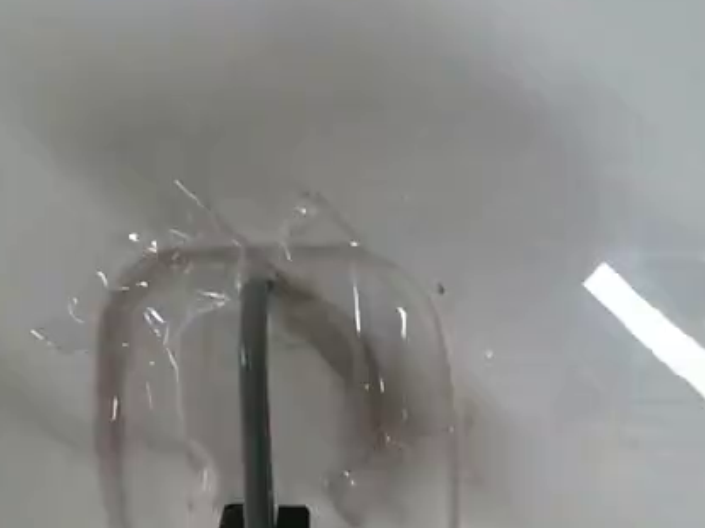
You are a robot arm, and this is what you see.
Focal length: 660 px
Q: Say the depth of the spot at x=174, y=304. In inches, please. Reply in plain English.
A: The distance between the lens and the spot at x=174, y=304 is 6.9 inches.
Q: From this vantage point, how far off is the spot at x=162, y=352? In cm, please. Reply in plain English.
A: The camera is separated from the spot at x=162, y=352 by 17.6 centimetres.
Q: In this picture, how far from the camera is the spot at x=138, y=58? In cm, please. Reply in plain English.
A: The range from the camera to the spot at x=138, y=58 is 16.6 centimetres.
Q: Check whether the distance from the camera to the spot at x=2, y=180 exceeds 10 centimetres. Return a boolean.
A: true
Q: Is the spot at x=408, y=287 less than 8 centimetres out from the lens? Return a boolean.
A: false
